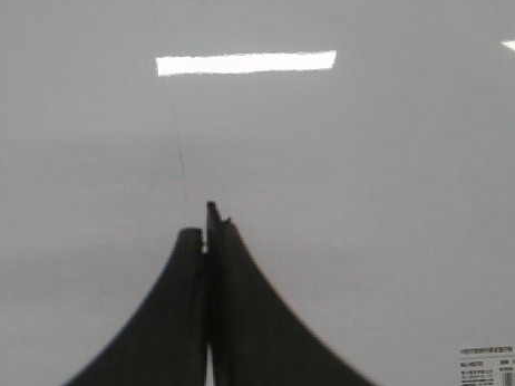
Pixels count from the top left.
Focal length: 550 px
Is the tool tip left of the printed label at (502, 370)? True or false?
true
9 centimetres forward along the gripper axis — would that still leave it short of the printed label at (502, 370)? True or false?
true
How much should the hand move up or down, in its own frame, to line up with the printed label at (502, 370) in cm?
15.9 centimetres down
